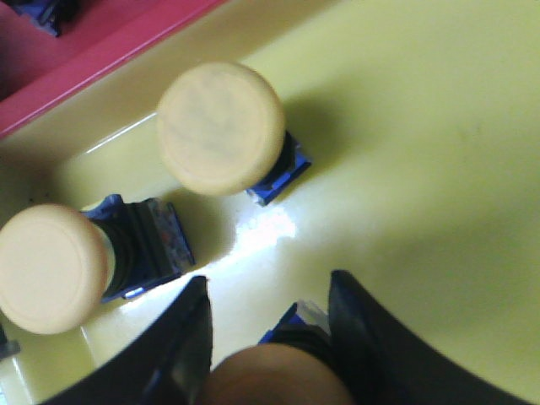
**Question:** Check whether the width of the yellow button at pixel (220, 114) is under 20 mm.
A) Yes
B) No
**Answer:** B

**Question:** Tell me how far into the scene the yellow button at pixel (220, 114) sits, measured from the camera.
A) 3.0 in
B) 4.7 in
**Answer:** B

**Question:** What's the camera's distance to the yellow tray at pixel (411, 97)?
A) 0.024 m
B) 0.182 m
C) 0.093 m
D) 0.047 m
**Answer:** B

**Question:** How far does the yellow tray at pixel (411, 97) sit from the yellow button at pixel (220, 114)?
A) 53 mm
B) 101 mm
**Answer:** B

